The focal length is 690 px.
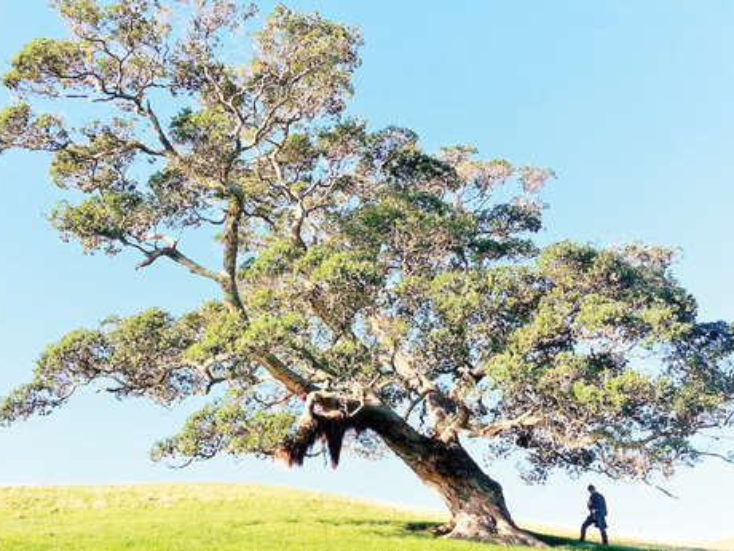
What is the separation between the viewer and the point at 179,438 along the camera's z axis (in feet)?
56.8

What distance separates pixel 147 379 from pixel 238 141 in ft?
24.5

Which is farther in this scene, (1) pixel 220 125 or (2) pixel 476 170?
(2) pixel 476 170

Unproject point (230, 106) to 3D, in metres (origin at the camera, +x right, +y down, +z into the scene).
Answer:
(-3.91, -4.85, 19.78)

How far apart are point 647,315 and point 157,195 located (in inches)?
580

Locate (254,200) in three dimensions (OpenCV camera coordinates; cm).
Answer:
(-388, -259, 2382)

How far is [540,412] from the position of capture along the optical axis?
18.8 m

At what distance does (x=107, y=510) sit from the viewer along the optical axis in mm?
28128

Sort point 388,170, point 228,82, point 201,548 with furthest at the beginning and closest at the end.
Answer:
point 388,170
point 228,82
point 201,548

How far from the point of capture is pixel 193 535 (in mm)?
19824

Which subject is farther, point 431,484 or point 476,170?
point 476,170

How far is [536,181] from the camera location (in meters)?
27.2

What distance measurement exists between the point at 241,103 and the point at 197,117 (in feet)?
4.46

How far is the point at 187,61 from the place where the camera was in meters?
19.4

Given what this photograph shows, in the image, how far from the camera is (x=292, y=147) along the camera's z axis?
74.0 ft

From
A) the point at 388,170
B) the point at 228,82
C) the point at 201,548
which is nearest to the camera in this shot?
the point at 201,548

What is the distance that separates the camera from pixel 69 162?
67.0ft

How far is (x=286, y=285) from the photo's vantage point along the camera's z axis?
1931 centimetres

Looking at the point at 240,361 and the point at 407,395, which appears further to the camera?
the point at 407,395

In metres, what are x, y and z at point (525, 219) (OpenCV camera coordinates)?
(5.97, -2.10, 25.70)

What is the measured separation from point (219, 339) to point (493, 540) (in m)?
10.2

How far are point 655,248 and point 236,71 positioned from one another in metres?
17.1

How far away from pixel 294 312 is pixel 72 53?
914 cm
